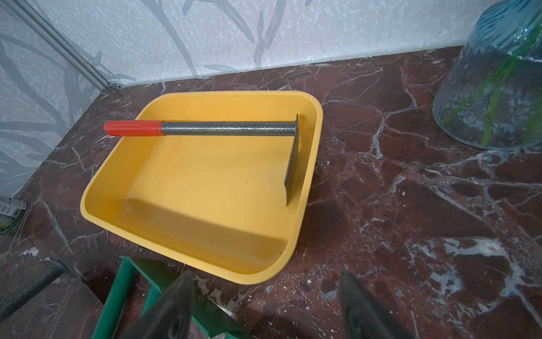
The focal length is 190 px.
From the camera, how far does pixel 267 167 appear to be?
319 mm

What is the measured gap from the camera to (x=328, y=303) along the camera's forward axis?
215 mm

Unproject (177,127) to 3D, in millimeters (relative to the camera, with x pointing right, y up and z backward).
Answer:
(-147, 67, -320)

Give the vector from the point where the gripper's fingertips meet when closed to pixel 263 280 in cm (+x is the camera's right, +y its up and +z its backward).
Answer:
(-0.2, -4.5, -8.3)

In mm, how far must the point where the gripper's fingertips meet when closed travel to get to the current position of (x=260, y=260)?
168

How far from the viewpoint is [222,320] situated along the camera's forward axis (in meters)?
0.21

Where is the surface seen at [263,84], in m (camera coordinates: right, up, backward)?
(-0.003, 0.183, -0.434)

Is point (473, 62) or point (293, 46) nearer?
point (473, 62)

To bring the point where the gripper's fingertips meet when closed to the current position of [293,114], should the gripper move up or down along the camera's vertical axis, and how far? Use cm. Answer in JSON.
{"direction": "up", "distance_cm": 13.6}

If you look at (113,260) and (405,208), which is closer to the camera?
(405,208)

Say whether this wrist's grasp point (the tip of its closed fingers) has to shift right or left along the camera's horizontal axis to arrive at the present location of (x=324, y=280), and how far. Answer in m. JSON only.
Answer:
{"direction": "right", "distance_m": 0.070}

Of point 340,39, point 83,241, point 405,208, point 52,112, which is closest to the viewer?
point 405,208

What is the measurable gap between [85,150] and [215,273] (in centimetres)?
54.7

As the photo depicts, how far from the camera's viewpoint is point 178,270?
0.28 m

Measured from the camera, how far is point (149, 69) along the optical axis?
0.60 meters

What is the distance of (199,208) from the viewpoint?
31.7 cm

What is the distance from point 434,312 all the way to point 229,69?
1.931ft

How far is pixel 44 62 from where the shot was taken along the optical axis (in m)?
0.56

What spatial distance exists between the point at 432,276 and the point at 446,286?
13mm

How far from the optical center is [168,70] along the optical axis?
585mm

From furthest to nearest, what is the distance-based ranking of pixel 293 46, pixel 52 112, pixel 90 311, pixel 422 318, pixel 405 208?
1. pixel 52 112
2. pixel 293 46
3. pixel 90 311
4. pixel 405 208
5. pixel 422 318

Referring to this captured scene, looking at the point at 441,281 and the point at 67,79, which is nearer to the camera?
the point at 441,281

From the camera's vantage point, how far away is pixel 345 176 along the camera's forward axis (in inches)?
10.98

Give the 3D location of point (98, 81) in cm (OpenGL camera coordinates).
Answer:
(-58.1, 29.2, -66.4)

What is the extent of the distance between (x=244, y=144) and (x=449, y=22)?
0.43 m

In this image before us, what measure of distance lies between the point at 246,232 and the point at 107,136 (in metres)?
0.49

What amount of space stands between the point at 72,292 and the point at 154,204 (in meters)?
0.18
